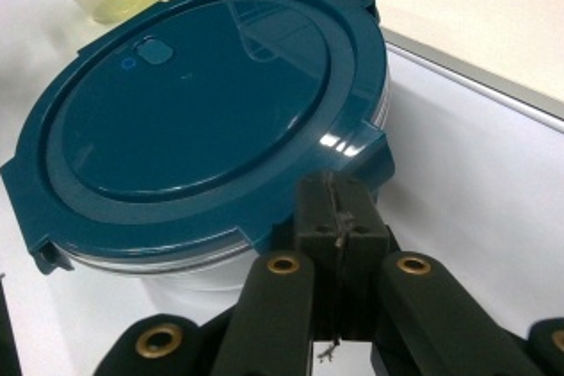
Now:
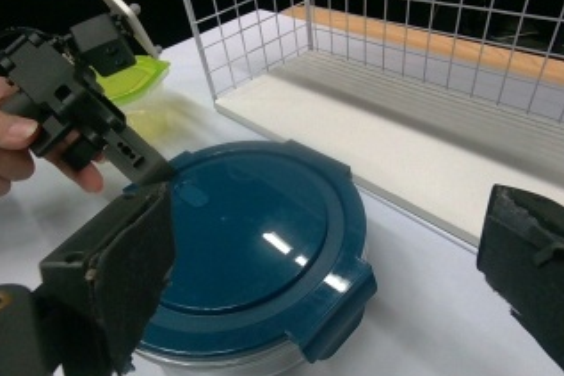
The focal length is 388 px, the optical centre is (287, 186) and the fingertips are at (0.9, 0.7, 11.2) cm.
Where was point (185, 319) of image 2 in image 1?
[124, 209]
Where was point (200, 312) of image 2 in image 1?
[141, 198]
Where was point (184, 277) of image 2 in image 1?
[121, 152]
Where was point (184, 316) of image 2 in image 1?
[122, 204]
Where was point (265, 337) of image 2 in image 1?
[218, 231]
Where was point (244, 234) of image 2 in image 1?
[210, 95]
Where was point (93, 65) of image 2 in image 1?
out of view
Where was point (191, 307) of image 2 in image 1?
[129, 191]
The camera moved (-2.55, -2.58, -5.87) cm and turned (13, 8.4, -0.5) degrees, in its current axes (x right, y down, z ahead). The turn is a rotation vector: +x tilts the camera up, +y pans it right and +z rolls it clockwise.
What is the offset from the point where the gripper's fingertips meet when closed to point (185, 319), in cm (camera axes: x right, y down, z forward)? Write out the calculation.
In image 1: (124, 209)
Lens distortion: small
Without the rotation = (124, 209) rotated by (-13, -8.4, 0.5) degrees = (42, 304)
Shift in x = 42 - 185 = -143 px
Pixels from centre = 42 - 287 = -245 px
Depth = (focal length · move right - pixels from centre · move ahead) / shift = (388 · (-2.55) - (-245) · (-5.87)) / (-143) = (-989.4 - 1438.15) / (-143) = -2427.55 / (-143) = 17.0 cm
Right of the camera = (x - centre x) · depth / focal length = (185 - 287) · 17.0 / 388 = -4.5 cm
Down from the camera = (y - centre y) · depth / focal length = (319 - 186) · 17.0 / 388 = 5.8 cm
From the fingertips = (right, down, depth) - fingertips = (-4.5, 5.8, 17.0) - (0.9, 0.7, 11.2) = (-5.4, 5.1, 5.8) cm
Is that point where the fingertips would close? no
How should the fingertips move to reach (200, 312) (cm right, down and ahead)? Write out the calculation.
In image 1: (141, 198)
Lens distortion: small
Without the rotation = (141, 198) rotated by (-13, -8.4, 0.5) degrees = (64, 291)
Shift in x = 64 - 200 = -136 px
Pixels from centre = 64 - 287 = -223 px
Depth = (focal length · move right - pixels from centre · move ahead) / shift = (388 · (-2.55) - (-223) · (-5.87)) / (-136) = (-989.4 - 1309.01) / (-136) = -2298.41 / (-136) = 16.9 cm
Right of the camera = (x - centre x) · depth / focal length = (200 - 287) · 16.9 / 388 = -3.8 cm
Down from the camera = (y - centre y) · depth / focal length = (312 - 186) · 16.9 / 388 = 5.5 cm
From the fingertips = (right, down, depth) - fingertips = (-3.8, 5.5, 16.9) - (0.9, 0.7, 11.2) = (-4.7, 4.8, 5.7) cm
Is that point where the fingertips would close? no
